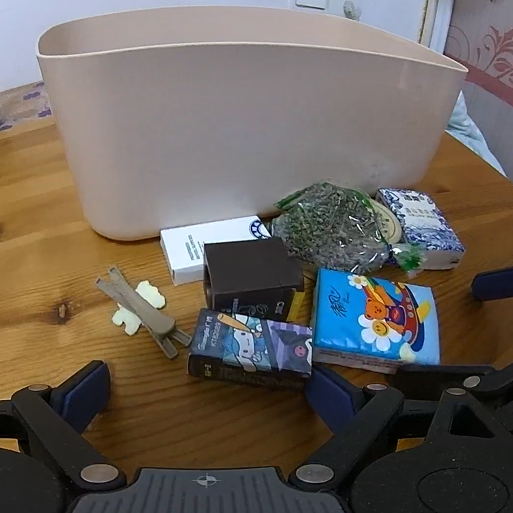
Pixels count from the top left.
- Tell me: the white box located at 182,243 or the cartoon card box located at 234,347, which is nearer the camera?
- The cartoon card box.
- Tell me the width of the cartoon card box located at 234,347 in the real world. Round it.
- 0.03 m.
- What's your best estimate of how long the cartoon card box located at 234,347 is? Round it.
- 0.05 m.
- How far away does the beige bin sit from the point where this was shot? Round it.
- 0.16 m.
